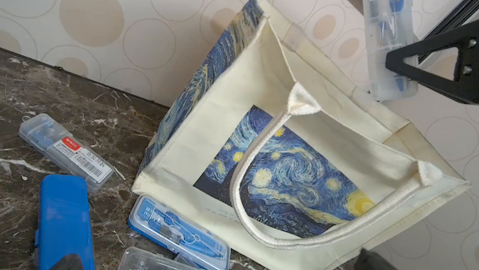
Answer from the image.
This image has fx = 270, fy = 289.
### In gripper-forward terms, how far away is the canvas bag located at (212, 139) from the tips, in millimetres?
About 235 millimetres.

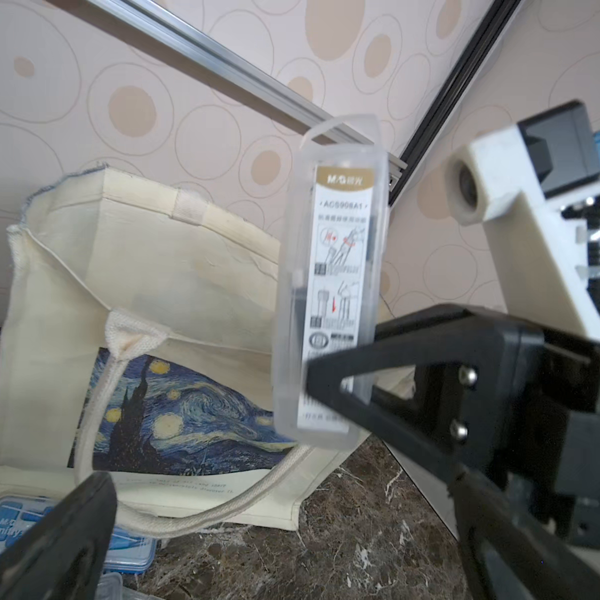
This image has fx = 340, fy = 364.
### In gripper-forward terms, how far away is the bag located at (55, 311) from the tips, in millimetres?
About 146 millimetres.

